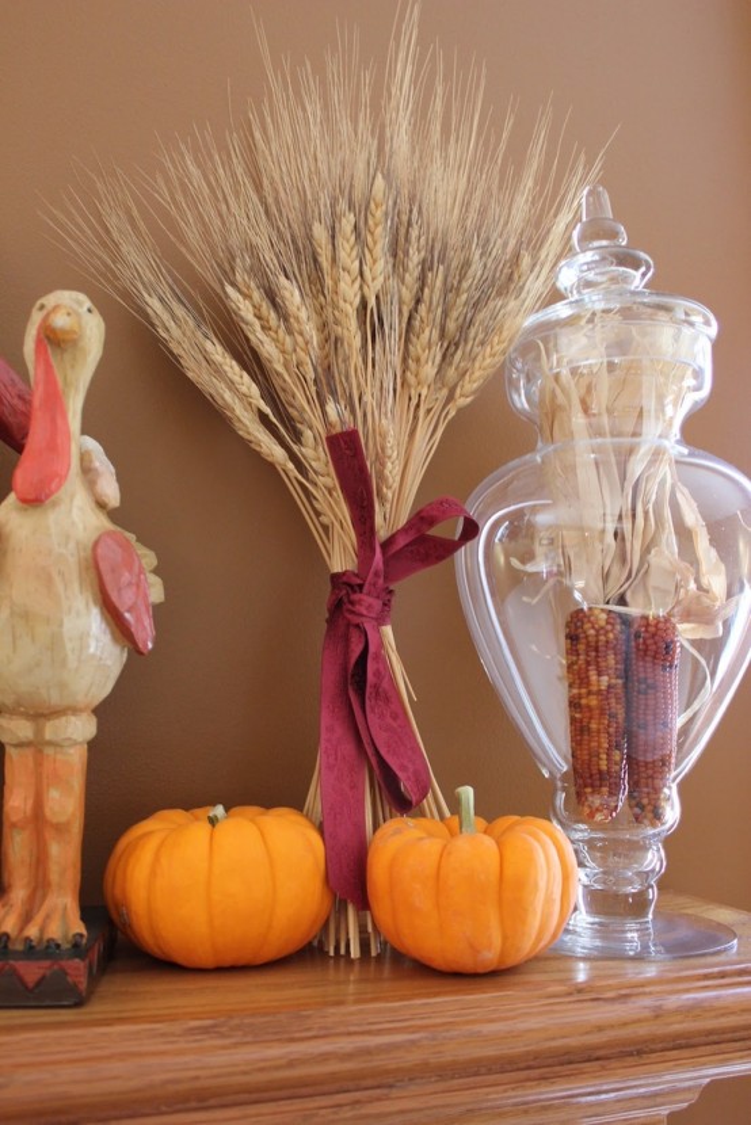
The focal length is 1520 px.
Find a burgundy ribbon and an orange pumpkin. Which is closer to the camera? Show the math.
Burgundy ribbon: pixel (369, 674), depth ≈ 66.0 cm
Orange pumpkin: pixel (218, 884), depth ≈ 59.2 cm
Depths: 59.2 < 66.0
Answer: orange pumpkin
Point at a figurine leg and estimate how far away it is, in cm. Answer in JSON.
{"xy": [61, 849], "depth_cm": 57.9}
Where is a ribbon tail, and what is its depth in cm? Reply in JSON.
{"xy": [340, 770], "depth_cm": 65.3}
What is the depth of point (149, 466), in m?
0.725
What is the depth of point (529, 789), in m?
0.795
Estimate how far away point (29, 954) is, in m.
0.560
